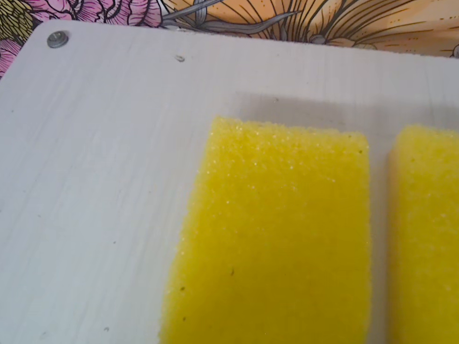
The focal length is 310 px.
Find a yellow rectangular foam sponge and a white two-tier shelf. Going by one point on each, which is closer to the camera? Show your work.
Yellow rectangular foam sponge: at (268, 261), depth ≈ 10.7 cm
White two-tier shelf: at (36, 214), depth ≈ 13.8 cm
Depths: 10.7 < 13.8
Closer: yellow rectangular foam sponge
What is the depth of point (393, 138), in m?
0.151
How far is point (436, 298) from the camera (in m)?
0.102
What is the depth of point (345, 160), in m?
0.125
